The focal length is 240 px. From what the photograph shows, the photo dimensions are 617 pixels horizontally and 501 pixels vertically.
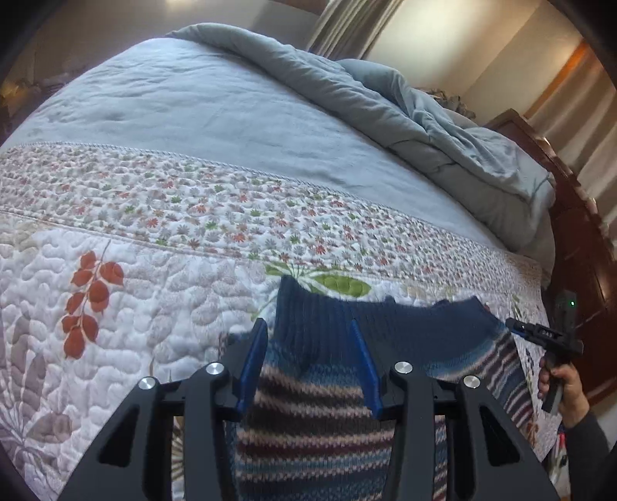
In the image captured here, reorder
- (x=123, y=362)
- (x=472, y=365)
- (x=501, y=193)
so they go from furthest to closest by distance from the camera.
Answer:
(x=501, y=193), (x=472, y=365), (x=123, y=362)

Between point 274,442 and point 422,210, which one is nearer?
point 274,442

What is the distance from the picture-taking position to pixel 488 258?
0.51 m

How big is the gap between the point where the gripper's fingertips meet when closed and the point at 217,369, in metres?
0.07

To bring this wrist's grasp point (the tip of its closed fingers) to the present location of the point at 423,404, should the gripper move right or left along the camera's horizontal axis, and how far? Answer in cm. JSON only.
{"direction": "right", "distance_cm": 3.6}

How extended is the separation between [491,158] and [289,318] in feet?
2.67

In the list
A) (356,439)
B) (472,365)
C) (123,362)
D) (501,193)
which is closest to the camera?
(123,362)

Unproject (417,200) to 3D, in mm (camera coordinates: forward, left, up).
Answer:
(504, -257, 145)

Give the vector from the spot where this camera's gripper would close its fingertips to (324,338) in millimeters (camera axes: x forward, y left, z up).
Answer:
(68, -14, -33)

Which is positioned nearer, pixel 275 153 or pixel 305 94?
pixel 275 153

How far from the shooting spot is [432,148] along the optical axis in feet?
1.87

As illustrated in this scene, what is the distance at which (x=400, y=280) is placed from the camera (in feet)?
1.06

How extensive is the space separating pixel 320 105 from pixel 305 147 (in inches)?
11.37

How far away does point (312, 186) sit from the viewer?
369 millimetres

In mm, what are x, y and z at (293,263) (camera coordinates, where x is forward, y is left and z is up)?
(265, 17, -1)

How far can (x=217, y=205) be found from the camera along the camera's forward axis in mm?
263

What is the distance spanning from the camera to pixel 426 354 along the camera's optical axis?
0.24m

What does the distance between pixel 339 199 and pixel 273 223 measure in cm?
14.1

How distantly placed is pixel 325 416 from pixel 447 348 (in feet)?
0.64

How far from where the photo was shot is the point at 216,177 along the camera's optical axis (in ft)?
0.95

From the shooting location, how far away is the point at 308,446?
5.55 inches

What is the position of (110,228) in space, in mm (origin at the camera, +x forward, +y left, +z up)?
(178, 204, 34)

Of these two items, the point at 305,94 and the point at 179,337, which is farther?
the point at 305,94

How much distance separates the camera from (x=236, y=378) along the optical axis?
0.07 metres

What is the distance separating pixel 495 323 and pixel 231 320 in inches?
18.14

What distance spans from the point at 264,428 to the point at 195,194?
0.26m

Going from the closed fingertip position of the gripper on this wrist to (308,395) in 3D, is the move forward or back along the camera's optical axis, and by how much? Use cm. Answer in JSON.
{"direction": "forward", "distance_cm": 3.3}
